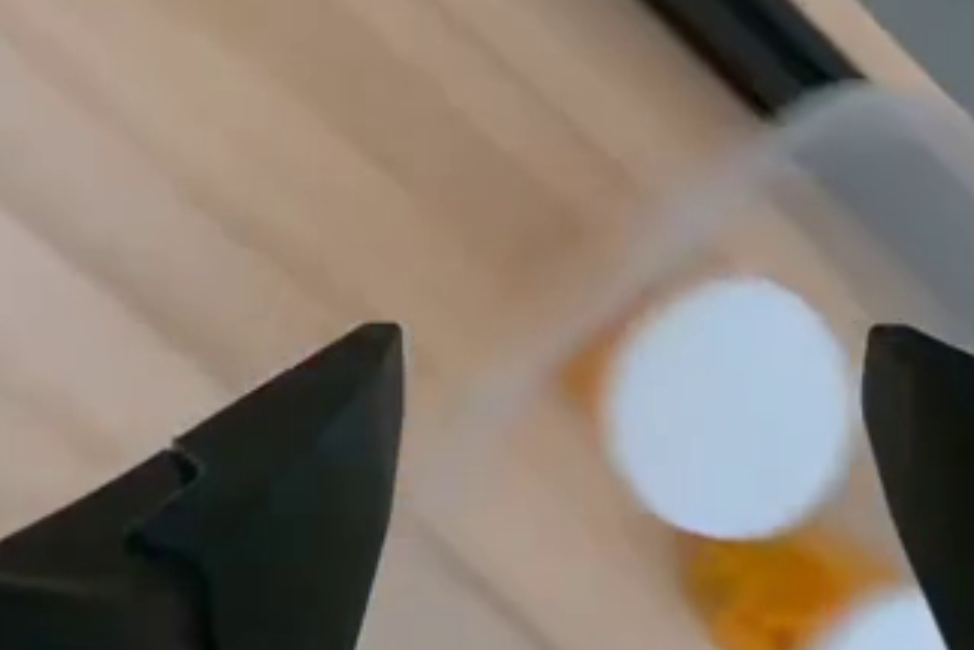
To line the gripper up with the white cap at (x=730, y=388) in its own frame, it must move 4 centimetres down.
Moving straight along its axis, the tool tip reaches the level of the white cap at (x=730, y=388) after 5 centimetres.
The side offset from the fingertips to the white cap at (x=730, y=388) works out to 2 centimetres to the right.
